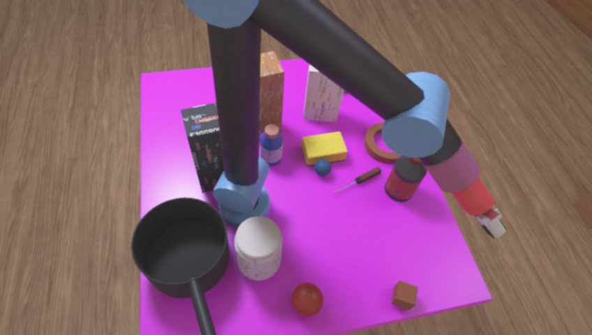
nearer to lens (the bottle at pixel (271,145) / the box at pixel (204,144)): box
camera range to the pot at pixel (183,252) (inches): 31.1
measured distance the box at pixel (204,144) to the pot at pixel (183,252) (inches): 9.0
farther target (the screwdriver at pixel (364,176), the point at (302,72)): point at (302,72)
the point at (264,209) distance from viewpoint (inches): 32.4
